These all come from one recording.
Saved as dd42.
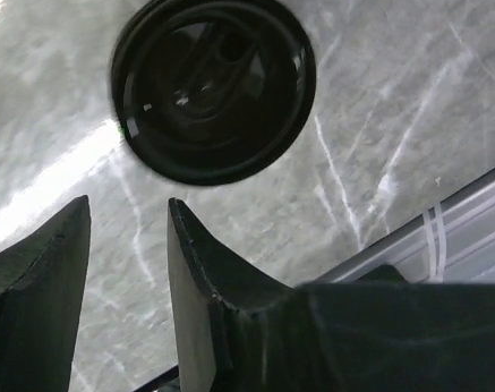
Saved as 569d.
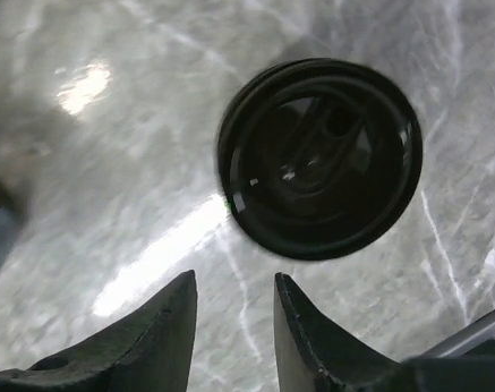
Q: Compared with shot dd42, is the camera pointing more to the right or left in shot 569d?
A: left
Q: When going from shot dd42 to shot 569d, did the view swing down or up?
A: up
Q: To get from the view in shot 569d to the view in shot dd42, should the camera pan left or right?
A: right
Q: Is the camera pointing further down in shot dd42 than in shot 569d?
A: yes
